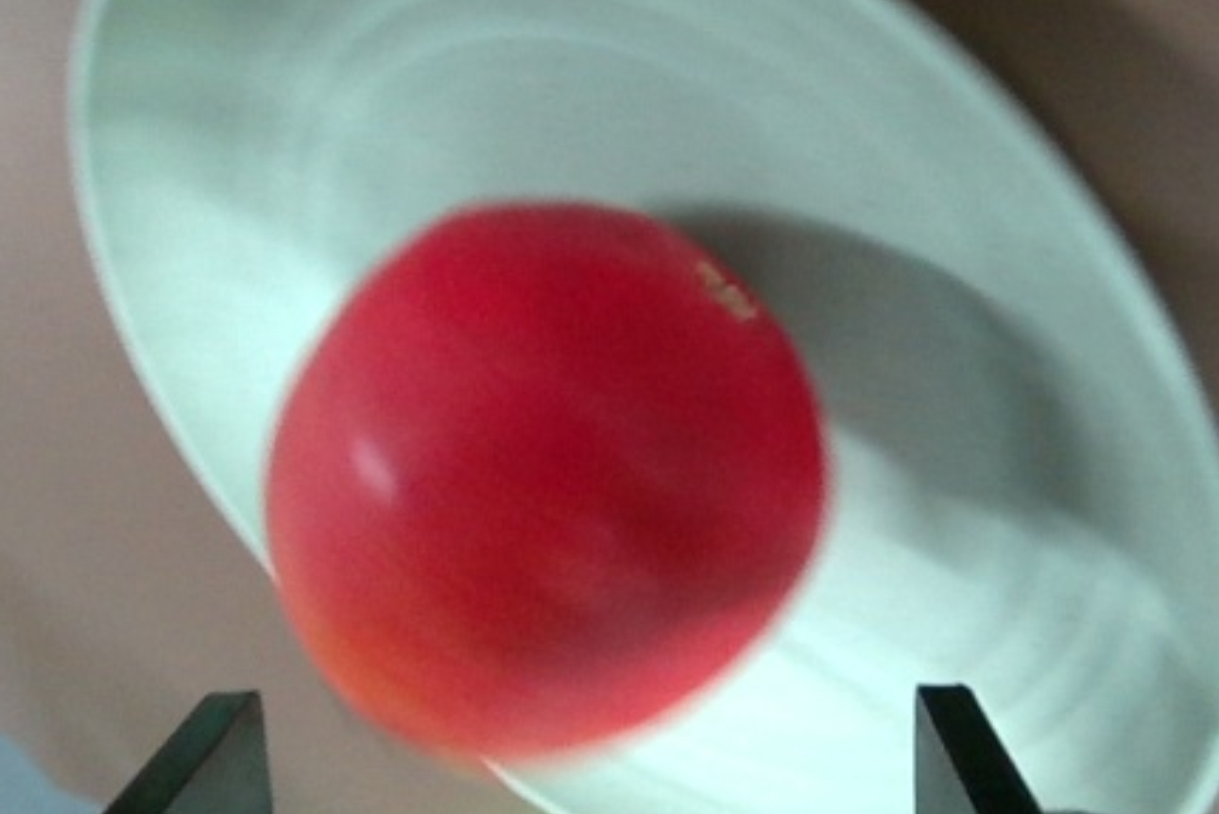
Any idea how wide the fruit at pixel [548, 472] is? about 7.7 cm
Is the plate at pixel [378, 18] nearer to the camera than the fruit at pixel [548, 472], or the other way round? the fruit
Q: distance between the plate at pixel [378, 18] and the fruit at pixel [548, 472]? about 9.1 cm
